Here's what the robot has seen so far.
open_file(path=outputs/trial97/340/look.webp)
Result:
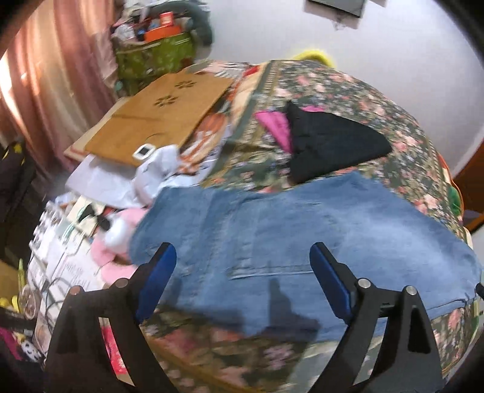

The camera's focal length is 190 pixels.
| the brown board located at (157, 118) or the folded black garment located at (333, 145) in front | The folded black garment |
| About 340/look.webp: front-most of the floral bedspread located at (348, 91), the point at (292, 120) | The point at (292, 120) |
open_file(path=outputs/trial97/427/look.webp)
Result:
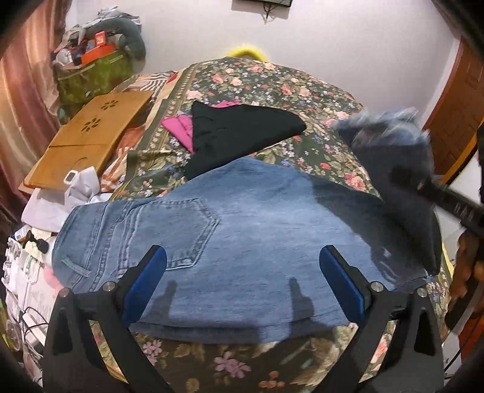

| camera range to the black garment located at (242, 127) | 390 millimetres |
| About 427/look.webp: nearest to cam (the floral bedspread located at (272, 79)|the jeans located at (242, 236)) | The jeans |
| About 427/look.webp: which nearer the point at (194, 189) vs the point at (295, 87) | The point at (194, 189) |
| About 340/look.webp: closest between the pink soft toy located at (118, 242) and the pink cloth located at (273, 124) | The pink soft toy |
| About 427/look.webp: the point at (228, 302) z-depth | 138 millimetres |
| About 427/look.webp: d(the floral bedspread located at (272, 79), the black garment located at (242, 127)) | 400 millimetres |
